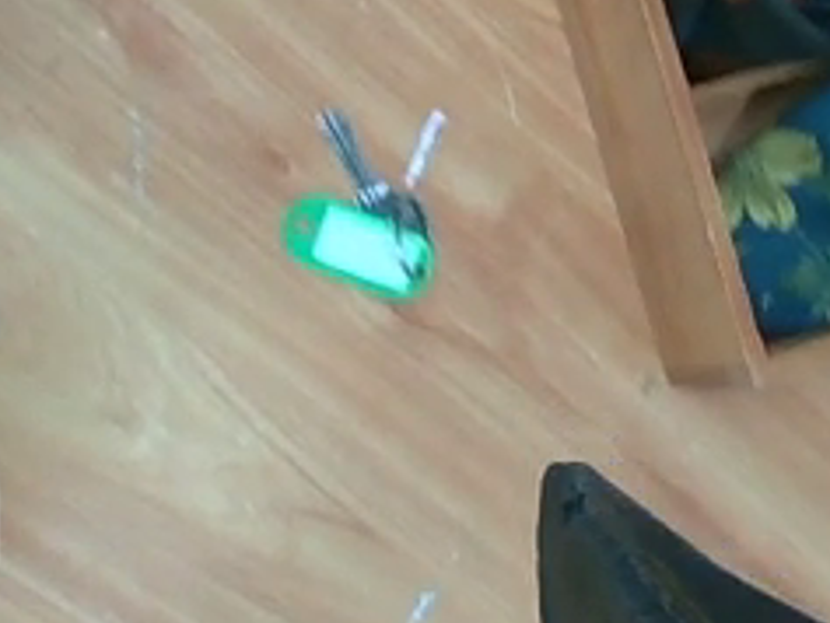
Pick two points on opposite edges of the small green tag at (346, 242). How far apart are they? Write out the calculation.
Actual span ~ 4.6 cm
Opposite edges: (289, 218), (427, 277)
Span in pixels = sqrt((427 - 289)**2 + (277 - 218)**2) = 150 px
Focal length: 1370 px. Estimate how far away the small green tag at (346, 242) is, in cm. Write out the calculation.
Distance from the camera = focal length * actual span / span in pixels = 1370 * 4.6 / 150 = 42.0 cm
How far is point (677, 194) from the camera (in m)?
0.41
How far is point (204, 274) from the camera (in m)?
0.41
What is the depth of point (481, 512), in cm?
42.8
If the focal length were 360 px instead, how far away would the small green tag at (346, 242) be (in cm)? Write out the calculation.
Distance from the camera = focal length * actual span / span in pixels = 360 * 4.6 / 150 = 11.0 cm
